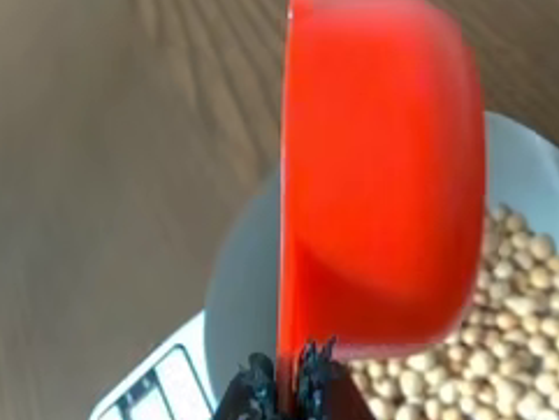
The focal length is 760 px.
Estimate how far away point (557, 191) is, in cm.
20.4
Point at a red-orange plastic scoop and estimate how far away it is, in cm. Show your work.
Position in the image: (381, 112)
Edges: (283, 180), (483, 185)
Apparent span = sqrt((483 - 283)^2 + (185 - 180)^2) = 200 px
Actual span: about 3.0 cm
Distance = focal length * actual span / apparent span = 760 * 3.0 / 200 = 11.4 cm
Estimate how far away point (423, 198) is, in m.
0.106
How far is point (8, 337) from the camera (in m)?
0.395
